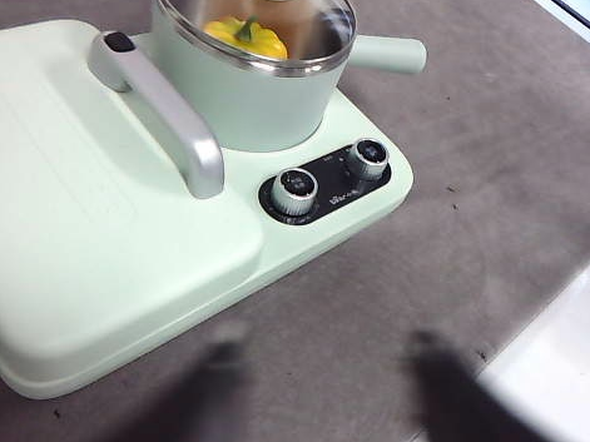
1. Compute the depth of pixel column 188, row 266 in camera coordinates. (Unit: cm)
34.6cm
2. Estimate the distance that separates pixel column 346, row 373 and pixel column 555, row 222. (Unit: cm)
31.7cm
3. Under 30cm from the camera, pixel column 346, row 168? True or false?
false
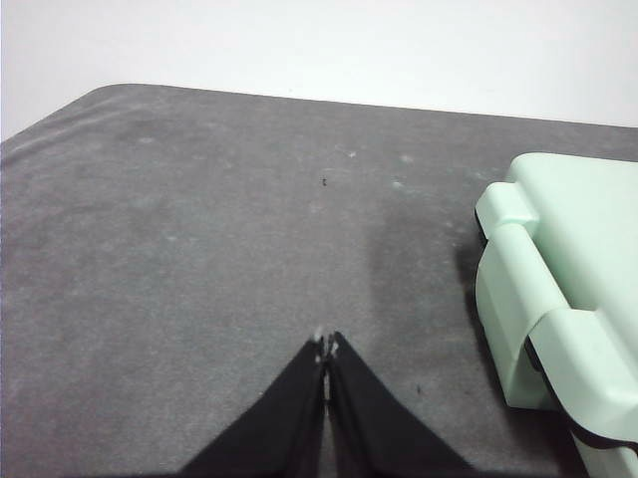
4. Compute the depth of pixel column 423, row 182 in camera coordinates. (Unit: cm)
47.7cm
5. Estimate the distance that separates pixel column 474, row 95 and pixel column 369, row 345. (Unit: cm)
52.6cm
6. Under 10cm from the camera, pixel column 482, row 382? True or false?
false
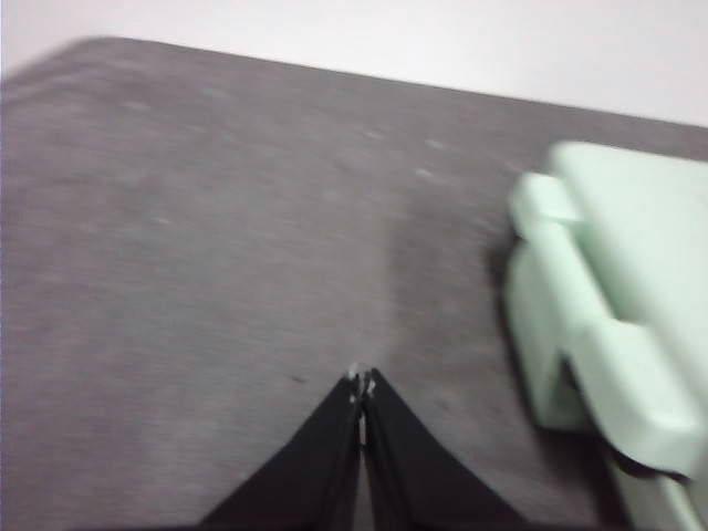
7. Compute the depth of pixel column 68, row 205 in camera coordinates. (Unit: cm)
35.0cm
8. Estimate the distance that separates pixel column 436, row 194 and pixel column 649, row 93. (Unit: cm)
43.4cm
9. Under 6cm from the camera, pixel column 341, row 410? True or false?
false
